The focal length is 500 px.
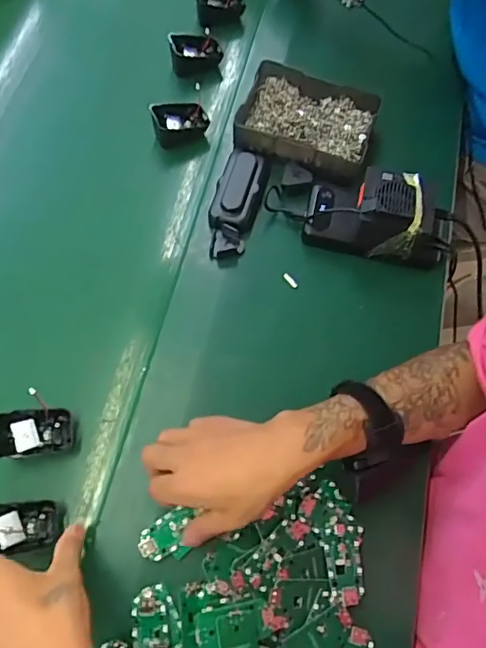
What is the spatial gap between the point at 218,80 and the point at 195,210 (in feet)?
0.760

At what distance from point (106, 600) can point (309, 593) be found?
0.178m

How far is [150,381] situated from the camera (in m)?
0.516

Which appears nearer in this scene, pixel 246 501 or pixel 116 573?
pixel 246 501

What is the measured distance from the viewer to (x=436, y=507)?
0.487 metres

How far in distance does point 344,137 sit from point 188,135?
0.193 m

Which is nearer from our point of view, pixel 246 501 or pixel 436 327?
pixel 246 501

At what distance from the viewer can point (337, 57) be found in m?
0.742

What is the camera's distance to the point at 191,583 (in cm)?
44.3

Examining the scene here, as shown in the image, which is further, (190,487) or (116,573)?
(116,573)

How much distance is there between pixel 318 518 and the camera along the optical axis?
46.1 cm

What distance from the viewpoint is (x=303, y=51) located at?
75.4 cm

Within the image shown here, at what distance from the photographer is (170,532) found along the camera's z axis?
0.457m

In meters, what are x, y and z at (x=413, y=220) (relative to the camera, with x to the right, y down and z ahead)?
(0.174, -0.105, 0.514)

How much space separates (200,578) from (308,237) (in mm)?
364

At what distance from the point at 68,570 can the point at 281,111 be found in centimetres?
55.8

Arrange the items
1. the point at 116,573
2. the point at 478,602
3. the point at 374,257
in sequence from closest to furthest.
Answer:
1. the point at 478,602
2. the point at 116,573
3. the point at 374,257

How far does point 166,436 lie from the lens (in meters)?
0.452

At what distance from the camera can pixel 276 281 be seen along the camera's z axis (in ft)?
1.902

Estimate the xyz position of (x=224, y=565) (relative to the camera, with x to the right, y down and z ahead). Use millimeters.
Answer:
(-16, 207, 431)

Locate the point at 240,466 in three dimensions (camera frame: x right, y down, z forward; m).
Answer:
(-0.002, 0.111, 0.392)

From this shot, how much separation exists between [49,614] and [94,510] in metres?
0.131

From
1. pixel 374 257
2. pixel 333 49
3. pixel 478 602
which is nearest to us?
pixel 478 602
